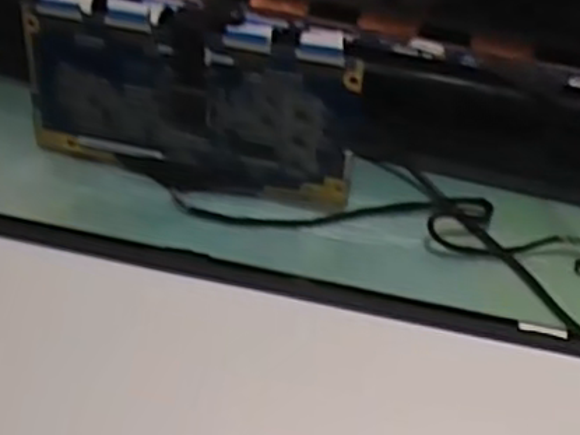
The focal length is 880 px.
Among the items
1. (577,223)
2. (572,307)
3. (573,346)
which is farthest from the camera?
(577,223)

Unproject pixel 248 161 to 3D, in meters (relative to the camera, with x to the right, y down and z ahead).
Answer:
(-0.025, -0.033, 0.524)

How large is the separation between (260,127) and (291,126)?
0.020 meters

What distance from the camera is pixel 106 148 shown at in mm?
551

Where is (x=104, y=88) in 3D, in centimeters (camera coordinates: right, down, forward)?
(-11.1, -7.7, 52.0)

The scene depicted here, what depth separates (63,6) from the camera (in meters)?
0.493

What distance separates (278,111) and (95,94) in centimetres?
11.5

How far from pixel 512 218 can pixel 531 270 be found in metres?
0.043

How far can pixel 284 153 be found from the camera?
0.514m

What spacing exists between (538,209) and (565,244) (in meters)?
0.034

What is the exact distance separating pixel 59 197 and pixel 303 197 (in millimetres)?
147

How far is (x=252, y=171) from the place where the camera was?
1.729 ft

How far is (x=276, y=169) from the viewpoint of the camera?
52.1cm

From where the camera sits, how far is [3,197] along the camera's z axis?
51.0cm

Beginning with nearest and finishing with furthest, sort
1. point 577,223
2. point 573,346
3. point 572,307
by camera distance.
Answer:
1. point 573,346
2. point 572,307
3. point 577,223

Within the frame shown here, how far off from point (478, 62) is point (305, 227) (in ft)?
0.470

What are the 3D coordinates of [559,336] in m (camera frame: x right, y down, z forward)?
(0.128, 0.056, 0.423)

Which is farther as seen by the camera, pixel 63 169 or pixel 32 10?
pixel 63 169

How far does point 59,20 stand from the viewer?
49.2 centimetres

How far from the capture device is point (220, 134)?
1.702 feet

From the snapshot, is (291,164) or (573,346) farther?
(291,164)

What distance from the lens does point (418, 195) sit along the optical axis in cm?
55.9
